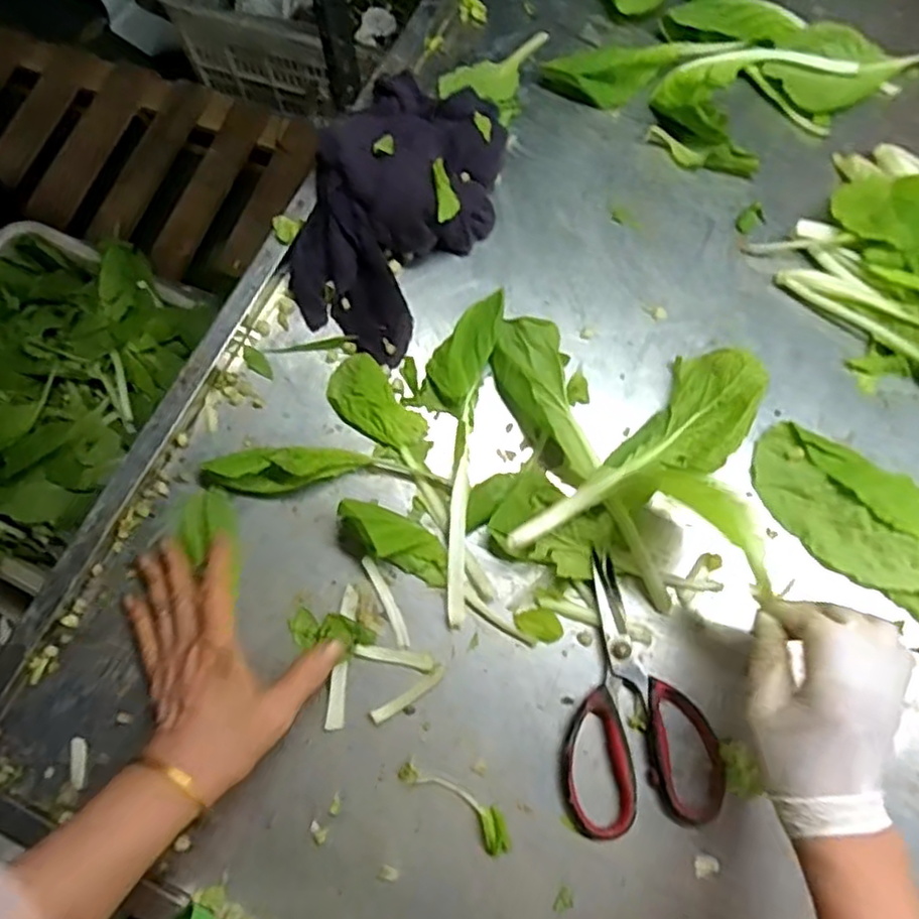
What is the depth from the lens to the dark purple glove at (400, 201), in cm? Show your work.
Opposite edges: (468, 87), (389, 367)
Actual span across the view ≈ 23.2 cm
Apparent span = √((468 - 389)² + (367 - 87)²) = 291 px
Focal length ≈ 680 px
Depth = focal length · actual span / apparent span = 680 · 23.2 / 291 = 54.2 cm
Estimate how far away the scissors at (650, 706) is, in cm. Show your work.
Opposite edges: (593, 552), (635, 816)
Actual span across the view ≈ 18.6 cm
Apparent span = √((635 - 593)² + (816 - 552)²) = 267 px
Depth = focal length · actual span / apparent span = 680 · 18.6 / 267 = 47.4 cm
